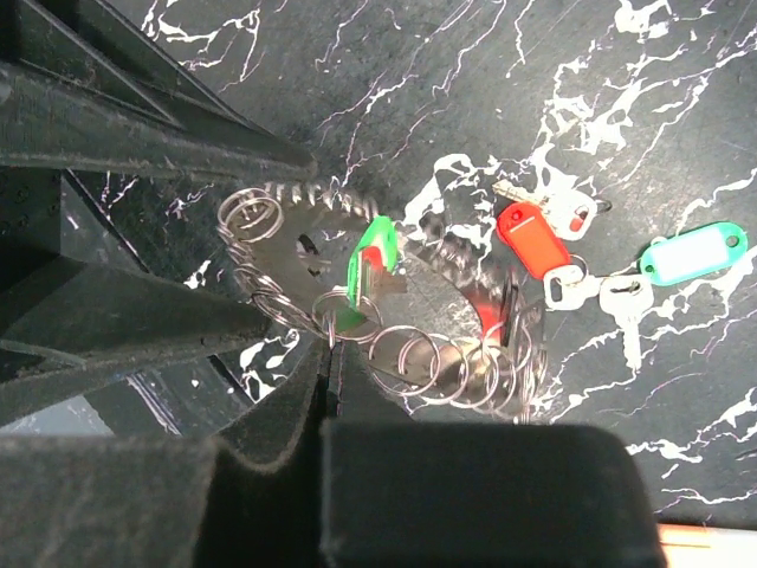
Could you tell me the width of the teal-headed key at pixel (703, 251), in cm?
About 2.2 cm
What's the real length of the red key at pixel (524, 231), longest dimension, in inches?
About 1.6 in
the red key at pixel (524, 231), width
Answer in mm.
About 21 mm
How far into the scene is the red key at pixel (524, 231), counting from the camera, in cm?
About 27.1 cm
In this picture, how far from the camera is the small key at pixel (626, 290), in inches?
About 10.5 in
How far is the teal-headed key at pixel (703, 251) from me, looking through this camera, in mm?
About 251 mm
